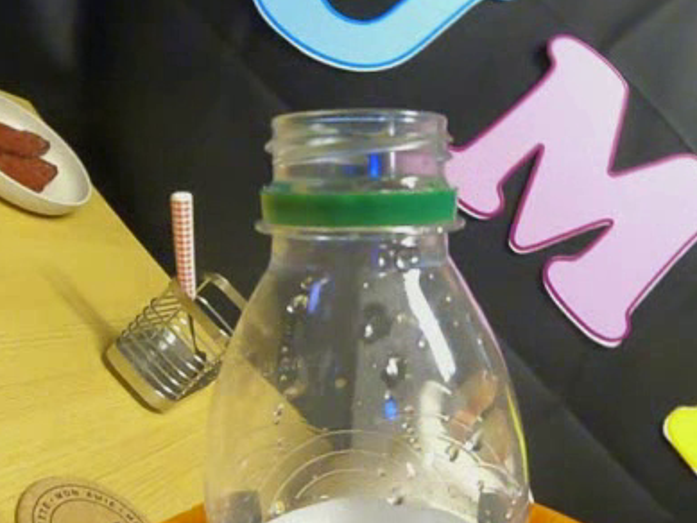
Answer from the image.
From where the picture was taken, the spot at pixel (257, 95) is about 28.5in away.
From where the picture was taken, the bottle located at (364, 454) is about 3.4in away.
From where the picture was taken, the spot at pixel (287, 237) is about 3.7in away.
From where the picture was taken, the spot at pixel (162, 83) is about 29.3in away.
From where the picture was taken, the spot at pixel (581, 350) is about 26.8in away.
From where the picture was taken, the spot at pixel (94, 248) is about 22.9in away.
